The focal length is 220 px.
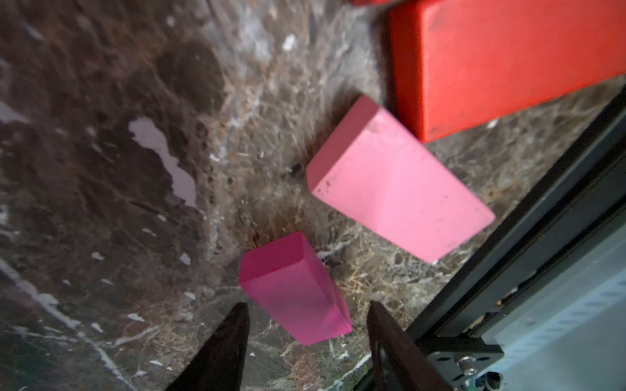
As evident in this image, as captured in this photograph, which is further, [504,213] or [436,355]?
[436,355]

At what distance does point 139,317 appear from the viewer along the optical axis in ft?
0.378

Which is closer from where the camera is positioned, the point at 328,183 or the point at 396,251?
the point at 328,183

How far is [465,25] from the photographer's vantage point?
0.045 meters

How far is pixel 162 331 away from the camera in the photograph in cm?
12.5

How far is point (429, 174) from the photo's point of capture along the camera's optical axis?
0.064 metres

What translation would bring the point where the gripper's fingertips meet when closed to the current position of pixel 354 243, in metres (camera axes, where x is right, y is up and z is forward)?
(0.022, 0.027, 0.005)

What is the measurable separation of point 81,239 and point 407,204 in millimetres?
120

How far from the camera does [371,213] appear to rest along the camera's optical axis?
70 mm

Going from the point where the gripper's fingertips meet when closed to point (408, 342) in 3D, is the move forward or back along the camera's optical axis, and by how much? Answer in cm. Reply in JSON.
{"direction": "back", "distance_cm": 2.5}

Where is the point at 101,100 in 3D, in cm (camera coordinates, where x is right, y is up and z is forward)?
(-5.6, 2.3, 5.9)

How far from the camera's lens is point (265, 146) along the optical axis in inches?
2.78

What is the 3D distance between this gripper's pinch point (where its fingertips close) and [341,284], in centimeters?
2.8

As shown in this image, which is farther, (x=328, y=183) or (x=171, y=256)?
(x=171, y=256)

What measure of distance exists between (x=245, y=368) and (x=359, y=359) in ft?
0.291

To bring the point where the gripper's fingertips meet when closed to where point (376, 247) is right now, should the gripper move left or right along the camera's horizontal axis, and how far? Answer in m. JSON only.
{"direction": "right", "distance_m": 0.032}

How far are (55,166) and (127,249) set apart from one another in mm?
37

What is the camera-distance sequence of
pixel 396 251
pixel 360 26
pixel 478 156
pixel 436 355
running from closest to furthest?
pixel 360 26
pixel 478 156
pixel 396 251
pixel 436 355

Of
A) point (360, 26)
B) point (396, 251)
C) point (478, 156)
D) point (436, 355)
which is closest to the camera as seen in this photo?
point (360, 26)

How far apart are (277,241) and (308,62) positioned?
63mm

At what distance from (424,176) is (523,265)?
0.110m

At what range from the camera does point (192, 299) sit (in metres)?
0.111

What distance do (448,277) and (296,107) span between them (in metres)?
0.122

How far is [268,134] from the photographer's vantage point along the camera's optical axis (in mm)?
68

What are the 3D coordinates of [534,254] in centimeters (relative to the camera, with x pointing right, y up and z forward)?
(12.0, -3.2, 11.5)

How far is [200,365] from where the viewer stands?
0.062m

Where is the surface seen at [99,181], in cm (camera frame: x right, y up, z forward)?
(-6.8, 0.2, 7.2)
